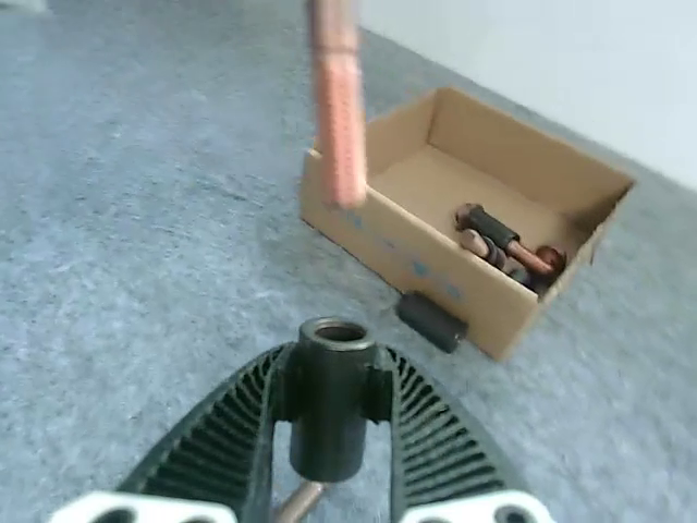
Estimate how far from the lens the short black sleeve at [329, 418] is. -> 11.3 cm
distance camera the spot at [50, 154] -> 33.2 cm
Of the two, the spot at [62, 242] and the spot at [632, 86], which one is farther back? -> the spot at [632, 86]
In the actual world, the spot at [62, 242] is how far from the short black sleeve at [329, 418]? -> 23.6 cm
